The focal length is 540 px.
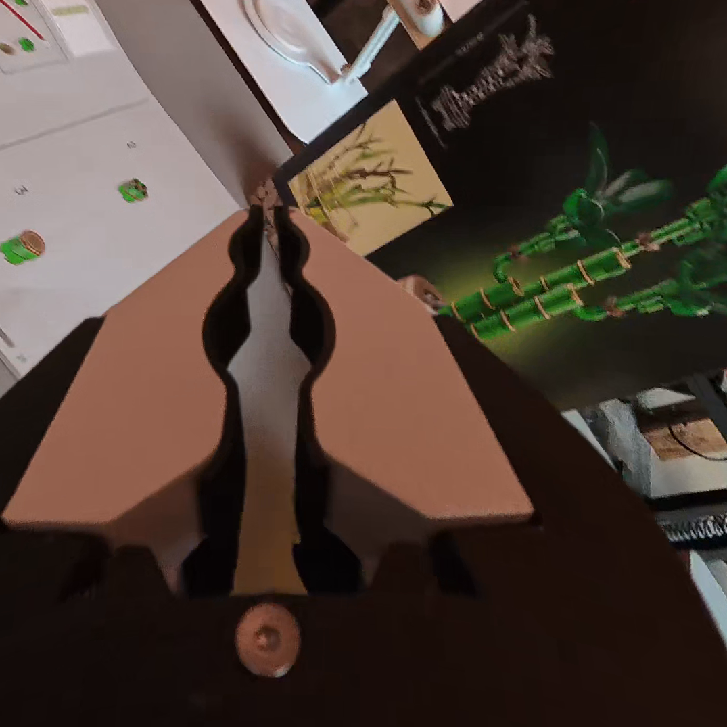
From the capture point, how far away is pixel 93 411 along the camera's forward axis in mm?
75

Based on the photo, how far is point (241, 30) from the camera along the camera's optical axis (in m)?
0.39

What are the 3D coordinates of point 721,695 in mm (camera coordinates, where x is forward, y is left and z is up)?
(63, -31, -28)

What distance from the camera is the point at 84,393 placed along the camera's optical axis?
3.05 inches

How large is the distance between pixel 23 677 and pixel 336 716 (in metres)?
0.03

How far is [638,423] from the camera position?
3.06m

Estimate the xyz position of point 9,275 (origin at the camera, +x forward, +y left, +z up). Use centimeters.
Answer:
(20.9, 15.2, 3.9)

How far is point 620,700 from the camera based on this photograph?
5.7cm

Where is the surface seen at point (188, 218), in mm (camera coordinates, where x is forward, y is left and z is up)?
(294, 104, 87)

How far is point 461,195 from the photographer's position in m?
0.27

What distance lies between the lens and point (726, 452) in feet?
9.58

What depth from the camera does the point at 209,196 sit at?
31.2 centimetres

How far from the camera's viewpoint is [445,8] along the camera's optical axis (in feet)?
1.01
